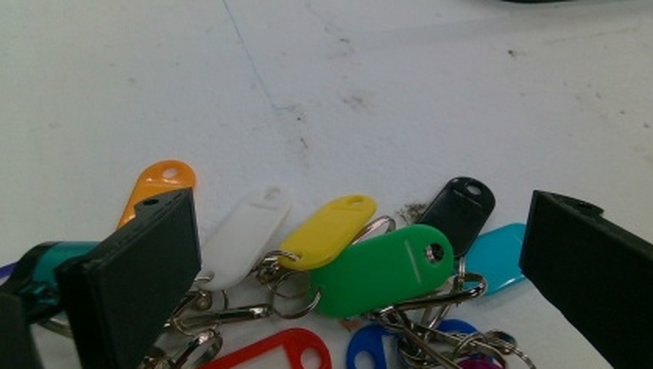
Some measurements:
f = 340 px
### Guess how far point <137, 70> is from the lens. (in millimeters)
172mm

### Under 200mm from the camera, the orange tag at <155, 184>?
yes

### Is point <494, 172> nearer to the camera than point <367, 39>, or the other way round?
point <494, 172>

